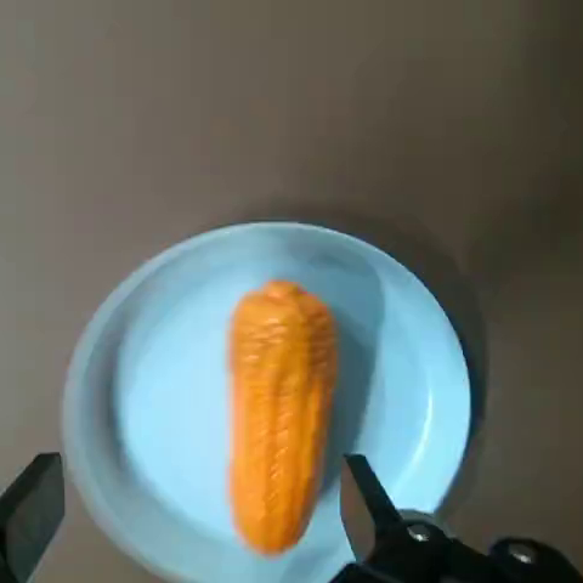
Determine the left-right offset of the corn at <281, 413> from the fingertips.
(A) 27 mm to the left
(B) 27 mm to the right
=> (B) 27 mm to the right
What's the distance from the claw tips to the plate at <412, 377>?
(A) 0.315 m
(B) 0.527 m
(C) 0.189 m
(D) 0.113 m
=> (D) 0.113 m
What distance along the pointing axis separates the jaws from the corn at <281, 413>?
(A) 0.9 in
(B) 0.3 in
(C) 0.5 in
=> (A) 0.9 in
